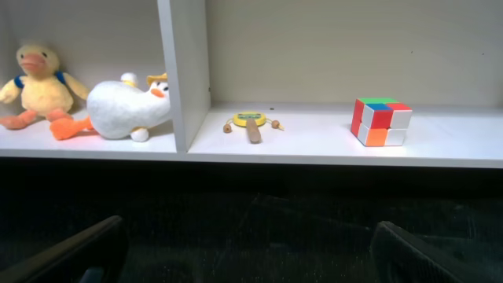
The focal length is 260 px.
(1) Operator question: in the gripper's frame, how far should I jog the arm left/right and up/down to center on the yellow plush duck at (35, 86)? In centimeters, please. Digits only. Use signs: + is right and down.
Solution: (-32.7, 3.2)
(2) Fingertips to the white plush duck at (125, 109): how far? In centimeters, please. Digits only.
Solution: 27.8
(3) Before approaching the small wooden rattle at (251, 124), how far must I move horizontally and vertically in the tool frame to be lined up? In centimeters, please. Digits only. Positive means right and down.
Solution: (-0.4, 7.9)
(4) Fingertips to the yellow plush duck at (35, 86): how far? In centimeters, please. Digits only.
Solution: 44.4
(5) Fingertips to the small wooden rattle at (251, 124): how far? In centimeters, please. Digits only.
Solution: 28.2
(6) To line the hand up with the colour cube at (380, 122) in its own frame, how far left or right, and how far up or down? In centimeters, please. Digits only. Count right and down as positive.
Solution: (15.3, 5.1)
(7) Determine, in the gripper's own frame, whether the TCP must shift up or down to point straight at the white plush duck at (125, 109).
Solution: down
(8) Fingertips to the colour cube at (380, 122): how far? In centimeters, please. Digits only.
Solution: 27.0
